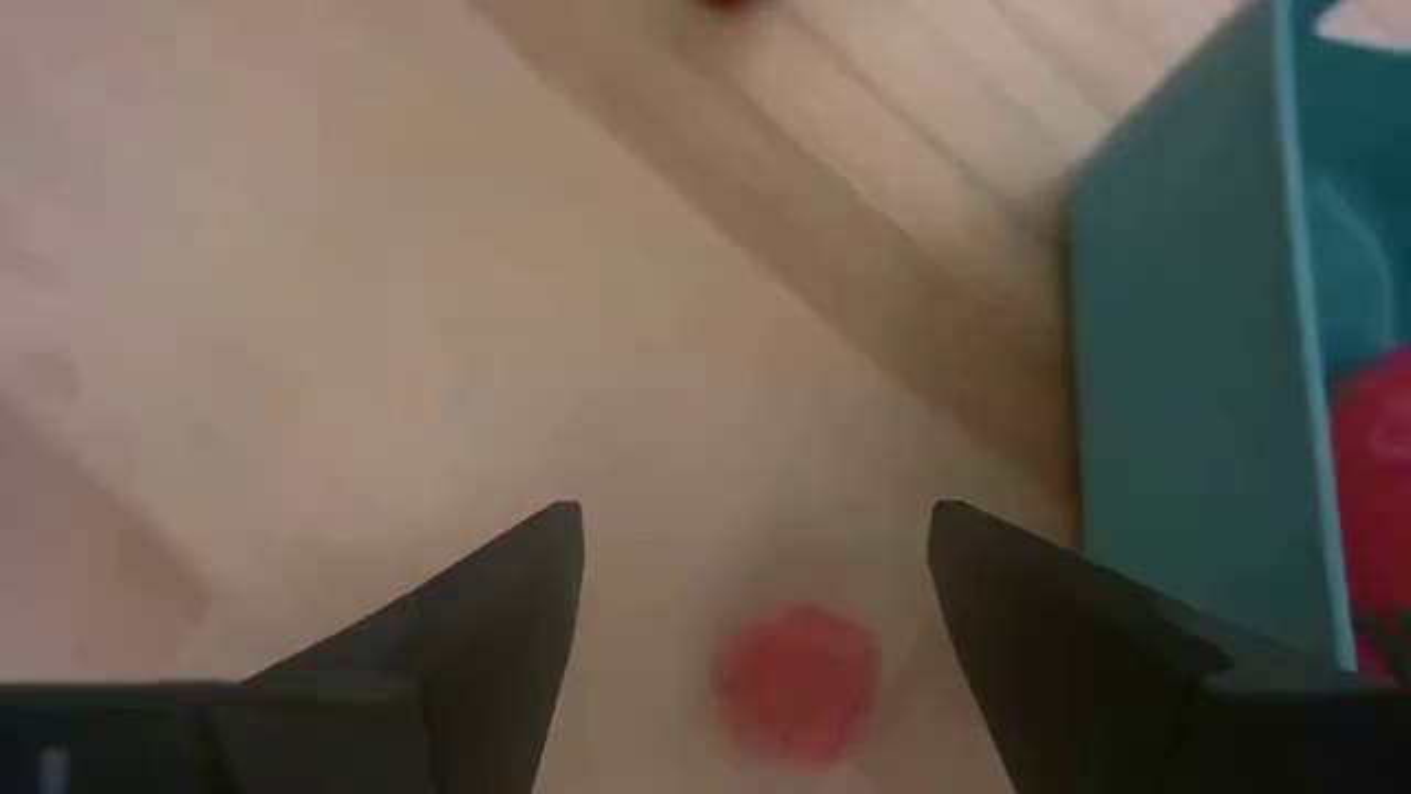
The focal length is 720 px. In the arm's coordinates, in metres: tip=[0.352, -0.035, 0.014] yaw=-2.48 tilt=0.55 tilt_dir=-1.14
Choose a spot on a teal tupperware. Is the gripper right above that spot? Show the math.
Teal tupperware: at (1242, 201)
Where the gripper would land: (731, 522)
Error right in the image ≈ 0.069 m
Error up in the image ≈ 0.049 m
Image right, in the arm's axes = (cos(yaw), sin(yaw)) = (cos(-2.48), sin(-2.48)) = (-0.789, -0.614)
Image up, in the arm's axes = (-sin(yaw), cos(yaw)) = (0.614, -0.789)
Move = error right × image right + error up × image up = 0.069 × (-0.789, -0.614) + 0.049 × (0.614, -0.789) = (-0.024, -0.081) m
Goal = tip + move = (0.352, -0.035) + (-0.024, -0.081) = (0.328, -0.116) m
Length of the move = √((-0.024)² + (-0.081)²) = 0.084 m
Lined up (within 0.02 m)? 0.084 ≥ 0.02, so no
